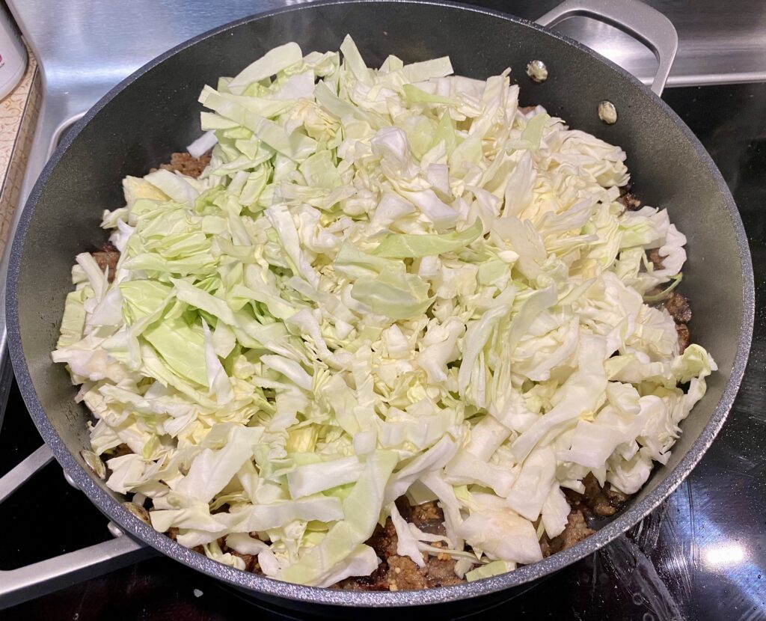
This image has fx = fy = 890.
I need the width of the pile of cabbage seen at [379, 322]. Use inches. Answer in JSON. -> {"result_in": 10.0}
How far into the scene is the pile of cabbage seen at [379, 322], counting from the camera? Use inches. Answer in JSON. -> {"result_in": 14.4}
